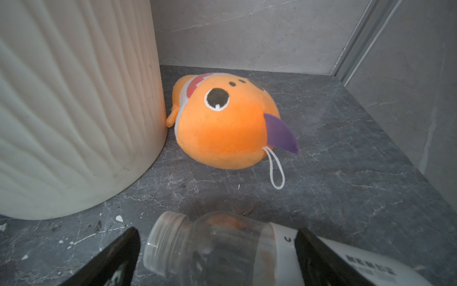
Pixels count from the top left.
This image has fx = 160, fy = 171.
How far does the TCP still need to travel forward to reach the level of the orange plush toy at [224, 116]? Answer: Approx. 72mm
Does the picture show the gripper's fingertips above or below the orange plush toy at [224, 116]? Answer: Below
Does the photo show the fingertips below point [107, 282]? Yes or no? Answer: No
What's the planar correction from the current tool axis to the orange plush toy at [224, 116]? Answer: Right by 7mm, then up by 44mm
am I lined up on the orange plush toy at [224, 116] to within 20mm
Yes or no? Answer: No
